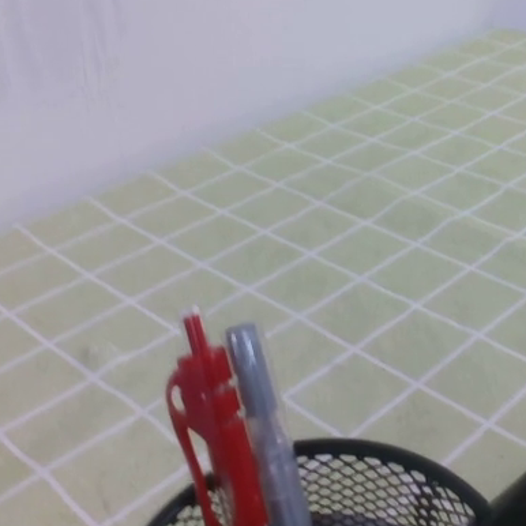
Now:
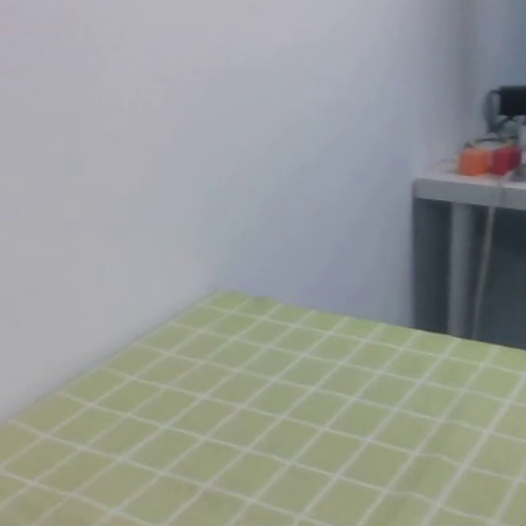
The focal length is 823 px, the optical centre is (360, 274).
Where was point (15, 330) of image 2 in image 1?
[310, 15]
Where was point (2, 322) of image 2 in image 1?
[299, 2]
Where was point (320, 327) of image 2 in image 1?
out of view
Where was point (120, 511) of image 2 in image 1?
[420, 194]
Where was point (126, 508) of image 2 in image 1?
[426, 193]
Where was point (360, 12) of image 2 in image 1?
out of view
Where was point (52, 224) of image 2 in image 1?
out of view
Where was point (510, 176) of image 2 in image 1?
out of view
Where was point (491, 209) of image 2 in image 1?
out of view
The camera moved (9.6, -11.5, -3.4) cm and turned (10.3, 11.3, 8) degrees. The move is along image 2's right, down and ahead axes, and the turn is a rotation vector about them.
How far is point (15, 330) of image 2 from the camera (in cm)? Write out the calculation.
Match in image 1: (310, 15)
Lens distortion: small
With the camera's turn undone = (310, 15) rotated by (-10.3, -11.3, -8) degrees = (122, 185)
Disparity in y = 185 - 330 = -145 px
Pixels from centre = 185 - 274 = -89 px
Depth = (focal length * move down - pixels from centre * move ahead) / disparity = (823 * (-11.5) - (-89) * (-3.4)) / (-145) = (-9464.5 - 302.6) / (-145) = -9767.1 / (-145) = 67.4 cm
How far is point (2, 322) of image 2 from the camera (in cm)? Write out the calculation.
Match in image 1: (299, 2)
Lens distortion: small
With the camera's turn undone = (299, 2) rotated by (-10.3, -11.3, -8) degrees = (110, 174)
Disparity in y = 174 - 322 = -148 px
Pixels from centre = 174 - 274 = -100 px
Depth = (focal length * move down - pixels from centre * move ahead) / disparity = (823 * (-11.5) - (-100) * (-3.4)) / (-148) = (-9464.5 - 340) / (-148) = -9804.5 / (-148) = 66.2 cm
